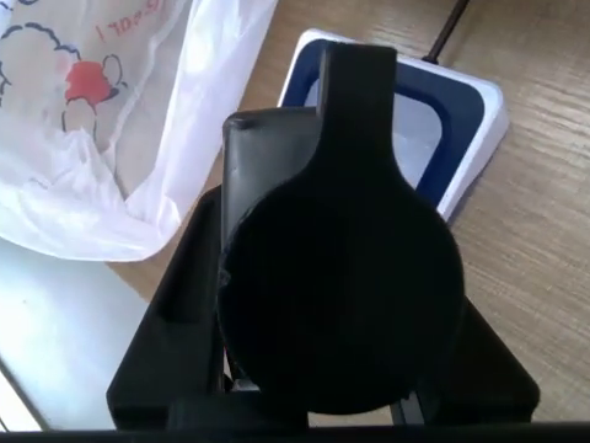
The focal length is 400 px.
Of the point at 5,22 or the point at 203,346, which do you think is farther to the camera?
the point at 5,22

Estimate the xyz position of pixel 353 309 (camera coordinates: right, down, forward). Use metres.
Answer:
(0.009, 0.014, 0.064)

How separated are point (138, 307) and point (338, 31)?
1.31 metres

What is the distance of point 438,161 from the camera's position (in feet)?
0.54

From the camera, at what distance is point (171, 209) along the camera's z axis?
22.9 centimetres

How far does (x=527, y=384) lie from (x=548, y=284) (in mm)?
150

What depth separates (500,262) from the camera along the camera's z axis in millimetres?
214

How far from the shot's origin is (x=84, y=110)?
334 millimetres

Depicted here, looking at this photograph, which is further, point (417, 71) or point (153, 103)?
point (153, 103)

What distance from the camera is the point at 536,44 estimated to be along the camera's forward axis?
20.6 centimetres

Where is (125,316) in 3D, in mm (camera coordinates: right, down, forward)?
(-600, 339, 1375)

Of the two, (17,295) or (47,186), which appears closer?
(47,186)

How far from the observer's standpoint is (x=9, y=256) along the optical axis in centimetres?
167.2

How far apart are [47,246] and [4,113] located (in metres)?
0.12

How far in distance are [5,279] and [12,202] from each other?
6.002 feet

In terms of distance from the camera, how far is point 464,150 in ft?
0.52

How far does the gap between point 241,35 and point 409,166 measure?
0.10 meters

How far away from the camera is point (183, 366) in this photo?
0.238ft

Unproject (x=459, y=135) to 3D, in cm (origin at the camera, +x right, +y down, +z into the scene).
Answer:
(6.2, -3.3, 15.9)

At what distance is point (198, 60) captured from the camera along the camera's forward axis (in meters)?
0.21

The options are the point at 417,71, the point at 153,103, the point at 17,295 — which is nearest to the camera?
the point at 417,71

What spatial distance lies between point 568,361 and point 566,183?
0.276ft

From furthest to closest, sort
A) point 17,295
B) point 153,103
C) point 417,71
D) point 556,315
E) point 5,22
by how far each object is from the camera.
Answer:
point 17,295 > point 153,103 > point 5,22 > point 556,315 > point 417,71
